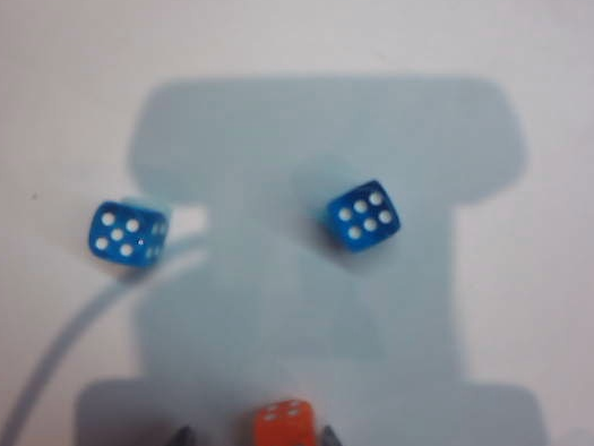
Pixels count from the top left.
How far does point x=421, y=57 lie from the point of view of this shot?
~110 mm
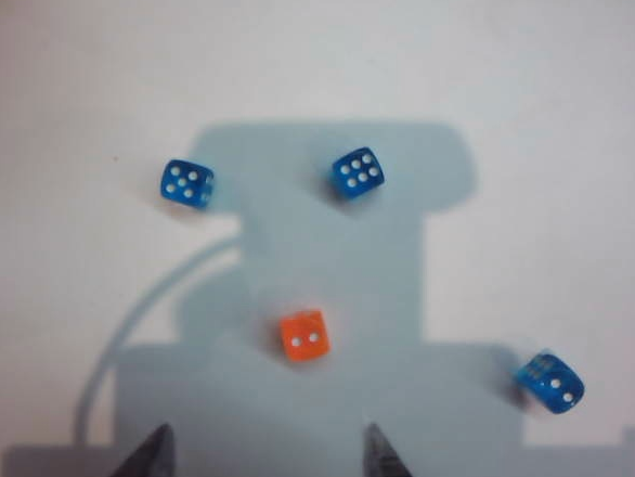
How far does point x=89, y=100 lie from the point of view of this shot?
~146 mm
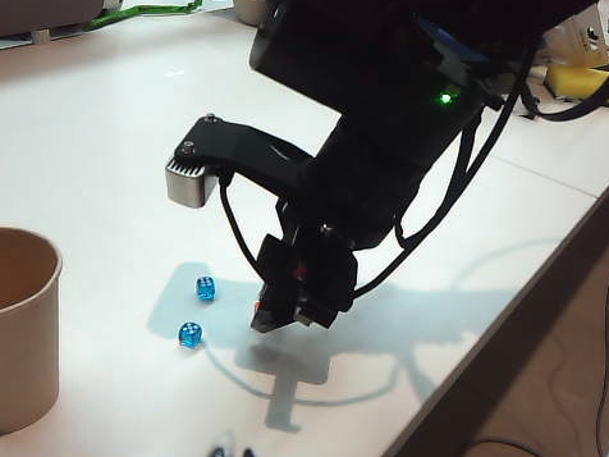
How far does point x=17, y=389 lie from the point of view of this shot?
~291 mm
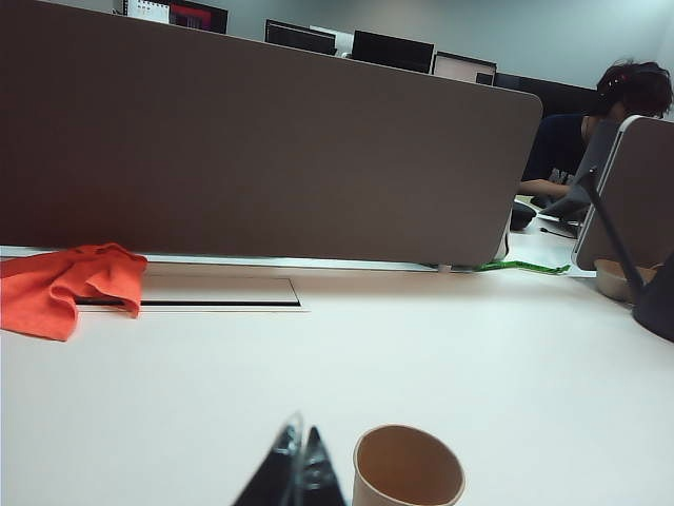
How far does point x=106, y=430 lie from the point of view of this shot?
~428 mm
